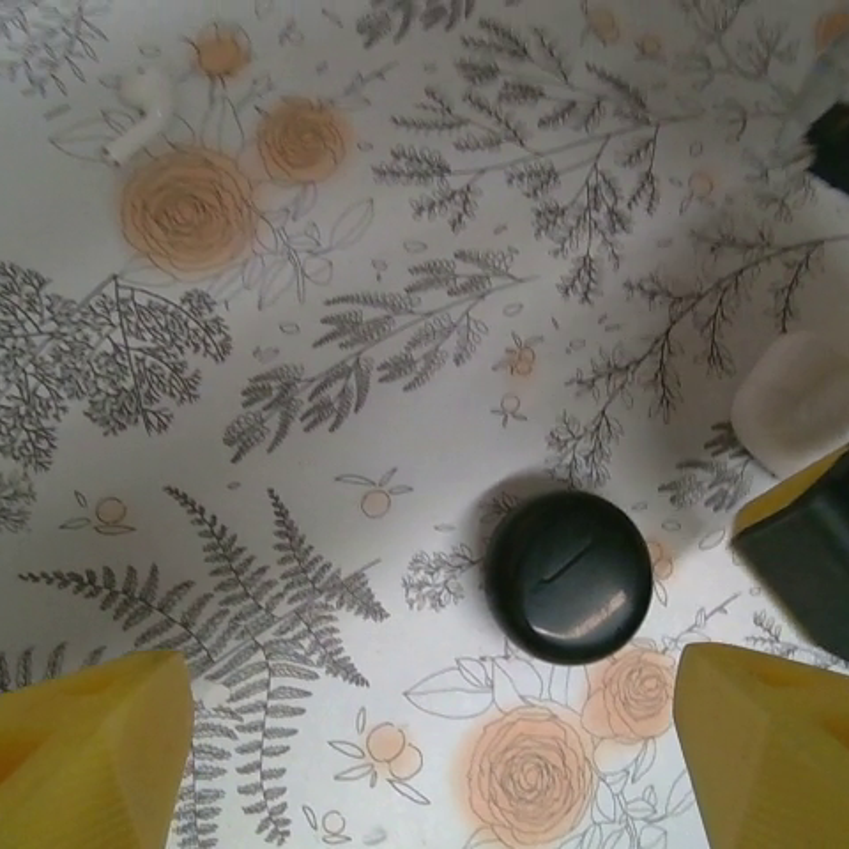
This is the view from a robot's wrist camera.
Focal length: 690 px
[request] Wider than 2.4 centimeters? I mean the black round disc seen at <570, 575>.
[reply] Yep.
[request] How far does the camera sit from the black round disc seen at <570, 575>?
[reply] Looks like 19.0 centimeters.
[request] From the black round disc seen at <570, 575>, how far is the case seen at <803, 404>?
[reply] I get 9.3 centimeters.
